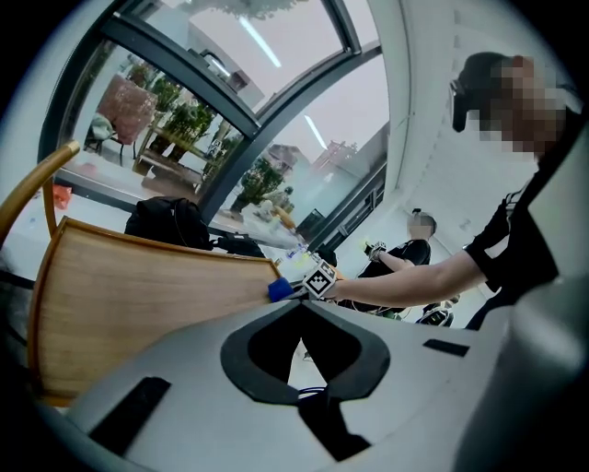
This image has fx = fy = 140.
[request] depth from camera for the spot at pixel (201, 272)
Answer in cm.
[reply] 30.0 cm
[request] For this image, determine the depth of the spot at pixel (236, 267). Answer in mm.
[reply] 413 mm
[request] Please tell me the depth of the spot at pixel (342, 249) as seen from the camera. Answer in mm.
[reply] 2797 mm
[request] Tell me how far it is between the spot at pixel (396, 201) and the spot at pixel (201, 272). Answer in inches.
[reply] 127.3 in
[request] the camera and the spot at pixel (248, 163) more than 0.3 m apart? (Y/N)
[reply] Y
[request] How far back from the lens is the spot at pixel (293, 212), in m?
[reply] 1.423 m
